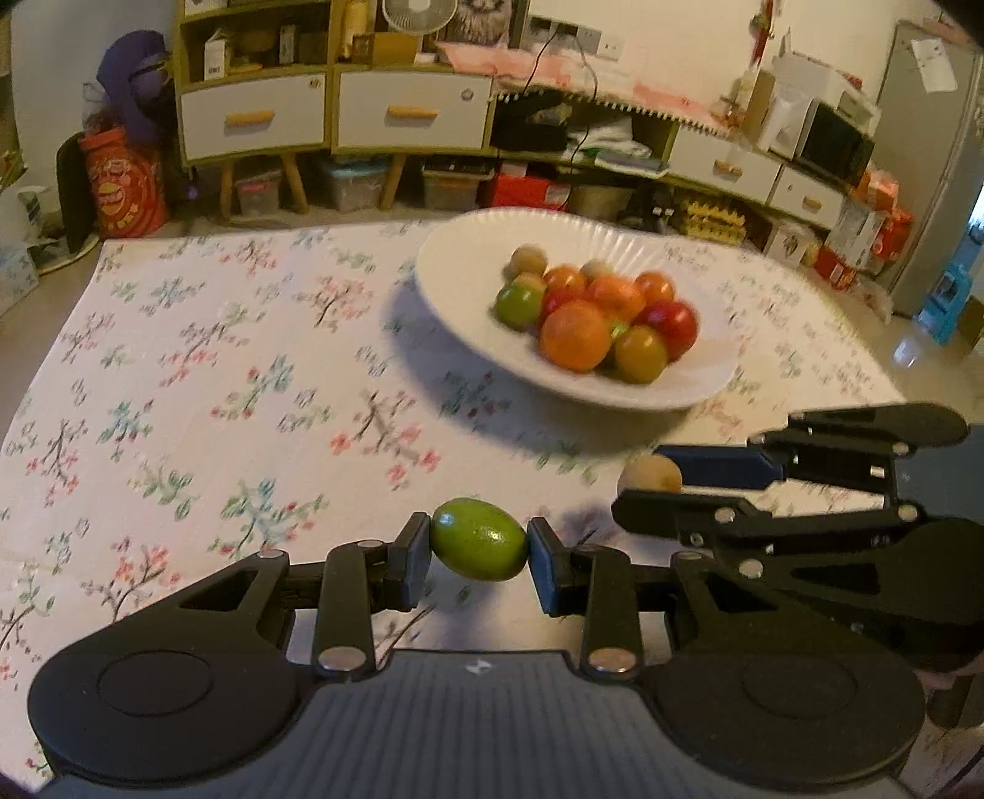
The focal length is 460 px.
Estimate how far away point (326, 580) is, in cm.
8.7
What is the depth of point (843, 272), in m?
1.35
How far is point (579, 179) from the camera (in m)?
1.14
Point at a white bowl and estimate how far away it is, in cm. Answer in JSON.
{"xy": [462, 259], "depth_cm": 28.5}
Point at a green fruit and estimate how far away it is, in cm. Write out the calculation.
Location: (476, 539)
Edge pixels: (473, 579), (484, 502)
Size in the image = √((484 - 473)² + (579 - 502)²) = 78 px
Actual size ≈ 2.6 cm
Distance = focal length × actual size / size in the image = 460 × 2.6 / 78 = 15.3 cm
